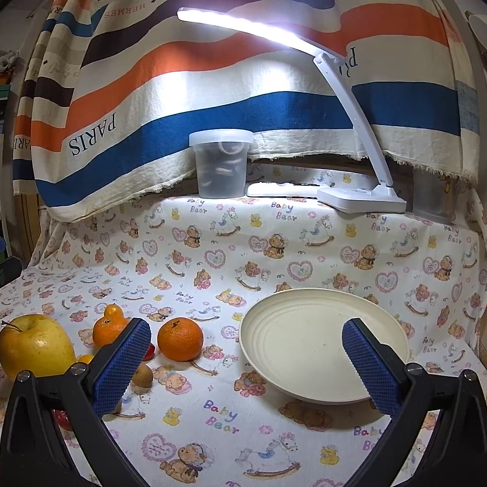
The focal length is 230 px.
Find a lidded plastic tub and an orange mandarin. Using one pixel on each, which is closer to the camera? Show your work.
Lidded plastic tub: pixel (221, 168), depth: about 33.0 cm
Orange mandarin: pixel (180, 339), depth: about 21.0 cm
Compare the depths: 21.0 < 33.0
Answer: orange mandarin
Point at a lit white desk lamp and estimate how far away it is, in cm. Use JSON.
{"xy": [362, 198], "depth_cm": 26.5}
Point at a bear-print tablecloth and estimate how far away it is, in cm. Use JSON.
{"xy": [232, 262], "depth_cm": 35.4}
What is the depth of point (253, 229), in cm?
32.6
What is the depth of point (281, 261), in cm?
33.0
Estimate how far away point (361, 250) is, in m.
0.29
